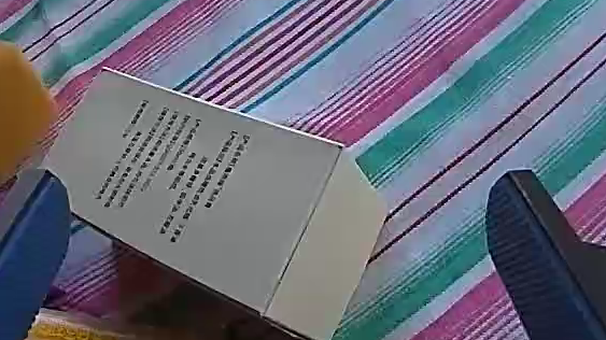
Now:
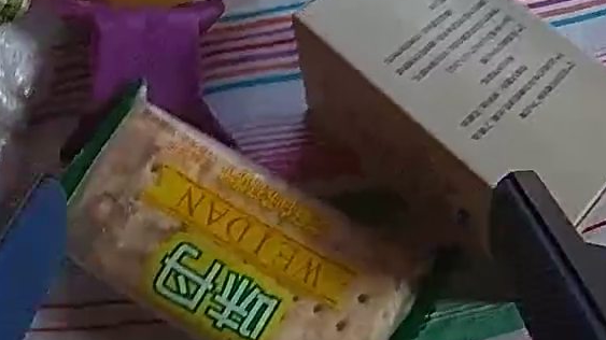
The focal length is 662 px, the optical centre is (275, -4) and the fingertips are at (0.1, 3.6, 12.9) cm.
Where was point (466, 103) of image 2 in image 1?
[161, 212]
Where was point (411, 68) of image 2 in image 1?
[115, 197]
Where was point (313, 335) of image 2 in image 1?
out of view
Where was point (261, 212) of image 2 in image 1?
out of view
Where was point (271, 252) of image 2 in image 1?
out of view
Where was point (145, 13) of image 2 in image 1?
out of view
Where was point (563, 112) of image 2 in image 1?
[247, 184]
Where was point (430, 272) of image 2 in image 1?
out of view
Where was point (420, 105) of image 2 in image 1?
[126, 229]
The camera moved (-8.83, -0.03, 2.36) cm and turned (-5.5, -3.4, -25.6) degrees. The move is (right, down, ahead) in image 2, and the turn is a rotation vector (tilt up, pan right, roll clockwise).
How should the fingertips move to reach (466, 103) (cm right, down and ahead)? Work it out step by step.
In image 1: (161, 212)
Lens distortion: small
Corrected for the turn = (161, 212) rotated by (5.5, 3.4, 25.6) degrees = (136, 85)
Shift in x = 136 − 466 = -330 px
Pixels from centre = 136 − 275 = -139 px
Depth = (focal length × move right − pixels from centre × move ahead) / shift = (662 × (-8.83) − (-139) × 2.36) / (-330) = (-5845.46 − (-328.04)) / (-330) = -5517.42 / (-330) = 16.7 cm
Right of the camera ≈ 5.0 cm
Down from the camera ≈ 2.8 cm
From the fingertips = (right, down, depth) − fingertips = (5.0, 2.8, 16.7) − (0.1, 3.6, 12.9) = (4.9, -0.8, 3.8) cm
Between the fingers? no
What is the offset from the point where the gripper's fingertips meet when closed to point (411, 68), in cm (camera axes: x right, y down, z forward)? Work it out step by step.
In image 1: (115, 197)
Lens distortion: large, but it mostly cancels out here
Corrected for the turn = (115, 197) rotated by (5.5, 3.4, 25.6) degrees = (103, 52)
Shift in x = 103 − 411 = -308 px
Pixels from centre = 103 − 275 = -172 px
Depth = (focal length × move right − pixels from centre × move ahead) / shift = (662 × (-8.83) − (-172) × 2.36) / (-308) = (-5845.46 − (-405.92)) / (-308) = -5439.54 / (-308) = 17.7 cm
Right of the camera = (x − centre x) × depth / focal length = (411 − 275) × 17.7 / 662 = 3.6 cm
Down from the camera = (y − centre y) × depth / focal length = (68 − (-4)) × 17.7 / 662 = 1.9 cm
From the fingertips = (right, down, depth) − fingertips = (3.6, 1.9, 17.7) − (0.1, 3.6, 12.9) = (3.5, -1.7, 4.8) cm
Between the fingers? no
